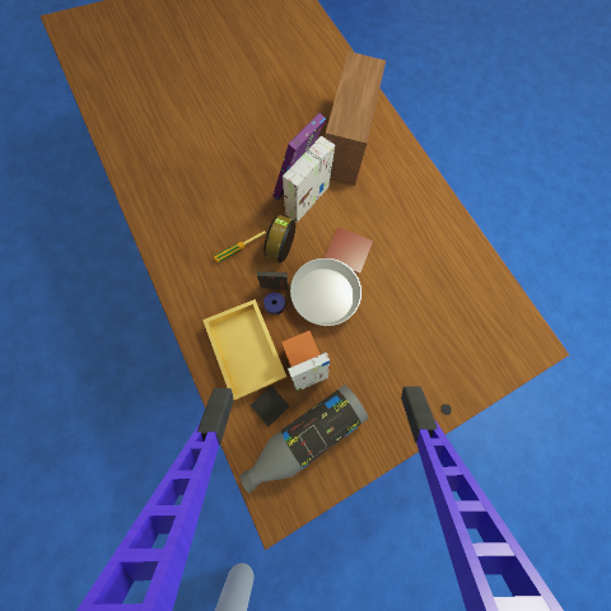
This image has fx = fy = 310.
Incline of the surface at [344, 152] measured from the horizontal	90°
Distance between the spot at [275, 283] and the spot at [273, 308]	5 cm
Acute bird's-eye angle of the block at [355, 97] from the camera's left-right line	76°
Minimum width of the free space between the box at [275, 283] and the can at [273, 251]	3 cm
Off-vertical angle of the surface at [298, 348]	90°
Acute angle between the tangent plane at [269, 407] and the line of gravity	90°
